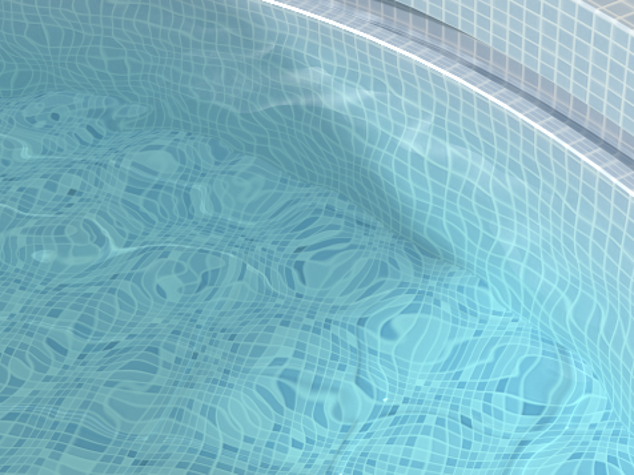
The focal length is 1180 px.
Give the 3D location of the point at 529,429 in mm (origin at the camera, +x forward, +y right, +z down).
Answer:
(1810, 327, 295)

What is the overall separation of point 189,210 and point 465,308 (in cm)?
60

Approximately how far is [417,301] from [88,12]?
4.44 feet

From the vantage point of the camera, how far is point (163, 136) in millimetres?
2509

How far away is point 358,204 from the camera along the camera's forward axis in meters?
2.28

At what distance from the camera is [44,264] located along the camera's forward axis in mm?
2205

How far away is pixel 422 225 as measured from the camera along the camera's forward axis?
222 centimetres

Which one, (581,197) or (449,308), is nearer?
(449,308)

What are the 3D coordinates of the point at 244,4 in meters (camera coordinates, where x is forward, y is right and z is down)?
(2.95, -0.18, -0.58)

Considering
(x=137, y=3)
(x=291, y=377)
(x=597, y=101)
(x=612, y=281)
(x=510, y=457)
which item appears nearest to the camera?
(x=510, y=457)

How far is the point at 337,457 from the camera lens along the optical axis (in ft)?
5.89

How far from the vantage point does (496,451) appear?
5.84 feet

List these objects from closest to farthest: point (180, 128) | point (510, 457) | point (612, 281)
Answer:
1. point (510, 457)
2. point (612, 281)
3. point (180, 128)

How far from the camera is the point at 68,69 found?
2.75 metres

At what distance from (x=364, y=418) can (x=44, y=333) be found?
591 millimetres

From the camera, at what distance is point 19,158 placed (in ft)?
8.13

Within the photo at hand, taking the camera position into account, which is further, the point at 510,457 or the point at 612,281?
the point at 612,281

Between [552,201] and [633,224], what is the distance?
0.16 m

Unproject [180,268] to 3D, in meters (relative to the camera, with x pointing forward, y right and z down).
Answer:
(2.17, -0.25, 0.06)

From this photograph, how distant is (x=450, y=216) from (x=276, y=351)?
47 cm

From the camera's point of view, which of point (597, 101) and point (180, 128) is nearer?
point (597, 101)

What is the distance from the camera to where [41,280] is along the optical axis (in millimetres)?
2169

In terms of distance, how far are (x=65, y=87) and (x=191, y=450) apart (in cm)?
115
